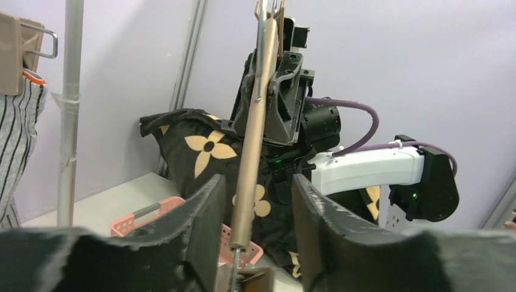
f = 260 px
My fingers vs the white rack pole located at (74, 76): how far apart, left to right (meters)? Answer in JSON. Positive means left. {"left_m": 0.274}
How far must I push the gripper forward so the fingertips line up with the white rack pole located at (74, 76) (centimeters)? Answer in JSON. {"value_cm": 24.7}
